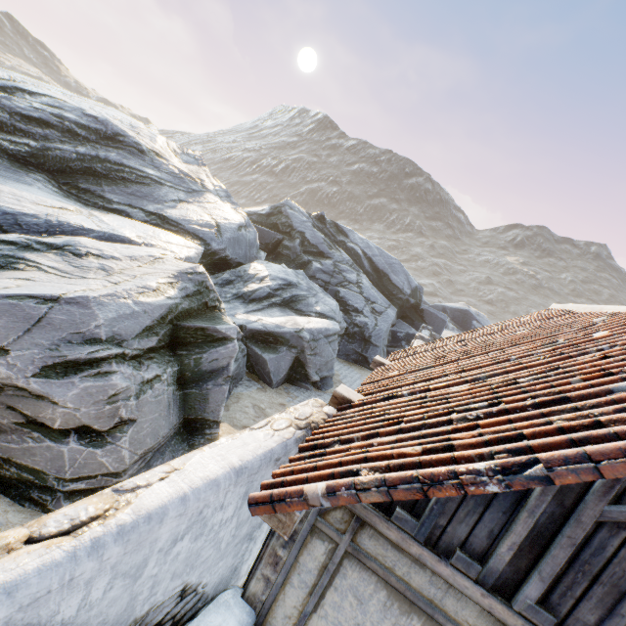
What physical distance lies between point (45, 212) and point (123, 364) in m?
5.97

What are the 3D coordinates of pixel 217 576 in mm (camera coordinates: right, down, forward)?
(-1037, 2865, 3402)

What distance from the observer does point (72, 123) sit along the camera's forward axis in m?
11.9

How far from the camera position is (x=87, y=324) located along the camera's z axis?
444cm

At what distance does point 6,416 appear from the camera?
412 centimetres

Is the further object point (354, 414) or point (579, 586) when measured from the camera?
point (354, 414)

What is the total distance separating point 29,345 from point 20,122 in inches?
447

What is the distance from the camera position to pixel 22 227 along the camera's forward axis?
284 inches

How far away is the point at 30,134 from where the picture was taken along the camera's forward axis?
10750 mm

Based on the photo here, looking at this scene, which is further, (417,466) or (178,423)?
(178,423)

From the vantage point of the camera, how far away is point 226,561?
3.41 metres

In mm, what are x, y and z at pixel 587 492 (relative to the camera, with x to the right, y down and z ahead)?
(1883, 1232, 2148)

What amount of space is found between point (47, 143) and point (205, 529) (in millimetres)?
14031

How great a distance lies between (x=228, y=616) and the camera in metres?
3.38

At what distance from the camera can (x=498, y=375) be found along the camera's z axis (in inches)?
144

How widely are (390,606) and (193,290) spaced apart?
6.01 m

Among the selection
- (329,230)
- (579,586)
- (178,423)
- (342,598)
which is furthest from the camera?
(329,230)

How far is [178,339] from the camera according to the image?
6.22 metres

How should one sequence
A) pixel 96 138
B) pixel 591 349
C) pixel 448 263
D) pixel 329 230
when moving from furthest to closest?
1. pixel 448 263
2. pixel 329 230
3. pixel 96 138
4. pixel 591 349

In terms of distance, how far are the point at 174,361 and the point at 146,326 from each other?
112cm

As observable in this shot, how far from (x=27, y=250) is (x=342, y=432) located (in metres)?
6.97

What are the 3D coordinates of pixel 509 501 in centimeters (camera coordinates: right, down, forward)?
(146, 140, 233)

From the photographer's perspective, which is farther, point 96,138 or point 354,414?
point 96,138
